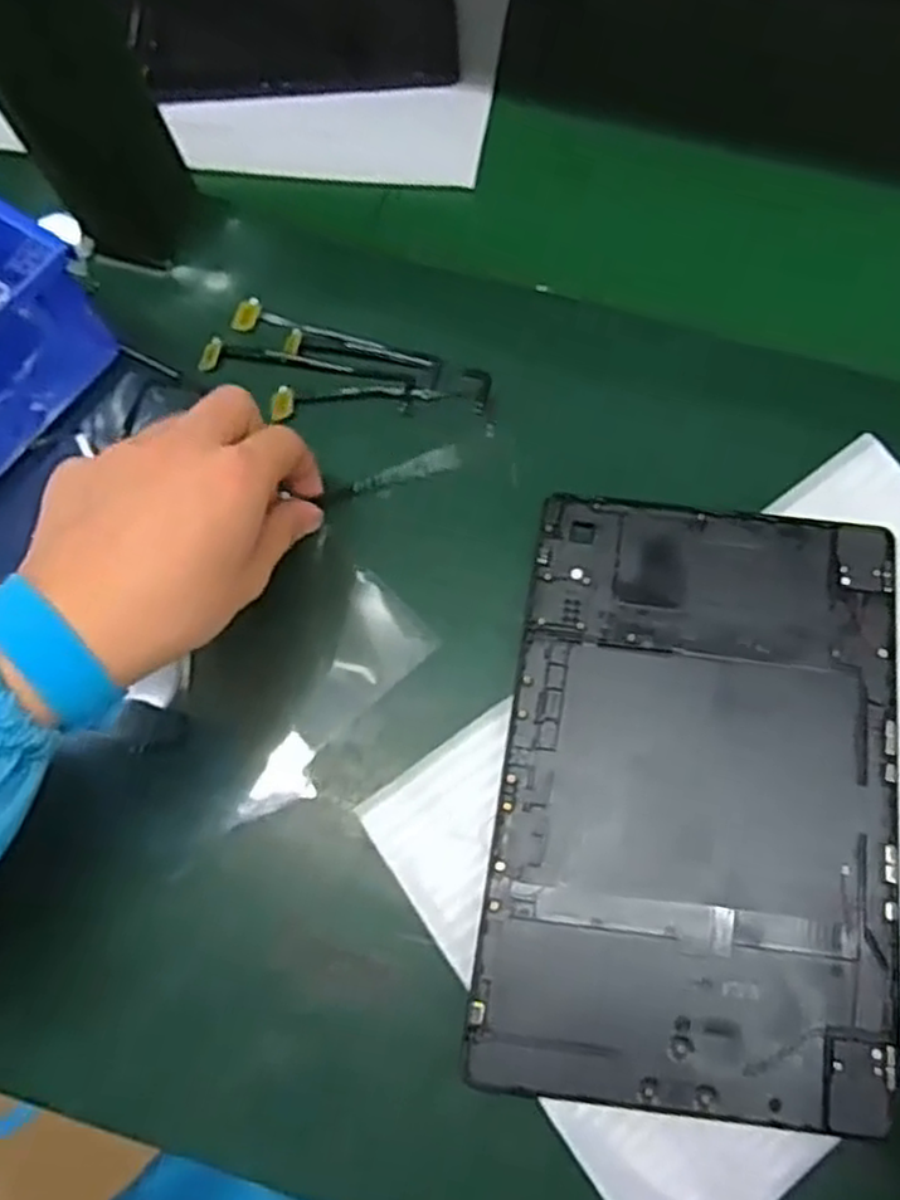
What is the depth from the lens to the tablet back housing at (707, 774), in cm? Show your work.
Opposite edges: (679, 509), (683, 1117)
Real span parallel to the image plane ≈ 24.3 cm
Apparent span = √((683 - 679)² + (1117 - 509)²) = 608 px
Focal length ≈ 880 px
Depth = focal length × real span / apparent span = 880 × 24.3 / 608 = 35.2 cm
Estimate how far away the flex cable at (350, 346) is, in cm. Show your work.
Opposite edges: (233, 313), (437, 379)
Real span parallel to the image plane ≈ 10.4 cm
Apparent span = √((437 - 233)² + (379 - 313)²) = 214 px
Depth = focal length × real span / apparent span = 880 × 10.4 / 214 = 42.8 cm
